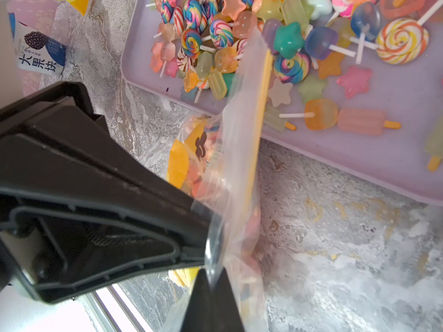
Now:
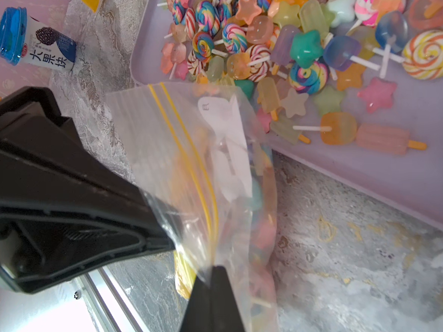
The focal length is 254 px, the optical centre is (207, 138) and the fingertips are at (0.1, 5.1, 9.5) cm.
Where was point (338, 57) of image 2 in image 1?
[318, 47]
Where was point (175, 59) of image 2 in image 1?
[165, 58]
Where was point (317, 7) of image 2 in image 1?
[297, 1]
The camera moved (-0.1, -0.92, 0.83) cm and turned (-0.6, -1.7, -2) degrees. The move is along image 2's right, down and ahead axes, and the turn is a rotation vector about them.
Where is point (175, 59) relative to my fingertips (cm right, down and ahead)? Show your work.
Same point in image 1: (165, 58)
Lens distortion: small
Corrected for the turn = (165, 58) rotated by (0.6, 1.7, 2) degrees = (175, 54)
Disparity in y = 54 − 59 = -5 px, too small to triangulate
Estimated depth ≈ 29.6 cm
Right of the camera ≈ -3.7 cm
Down from the camera ≈ -8.5 cm
From the fingertips = (right, down, depth) − fingertips = (-3.7, -8.5, 29.6) − (0.1, 5.1, 9.5) = (-3.8, -13.6, 20.1) cm
Between the fingers? no
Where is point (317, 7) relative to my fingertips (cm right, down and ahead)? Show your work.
Same point in image 1: (297, 1)
Lens distortion: small
Corrected for the turn = (297, 1) rotated by (0.6, 1.7, 2) degrees = (311, -1)
Disparity in y = -1 − 7 = -8 px, too small to triangulate
Estimated depth ≈ 17.8 cm
Right of the camera ≈ 7.7 cm
Down from the camera ≈ -8.5 cm
From the fingertips = (right, down, depth) − fingertips = (7.7, -8.5, 17.8) − (0.1, 5.1, 9.5) = (7.6, -13.6, 8.3) cm
Between the fingers? no
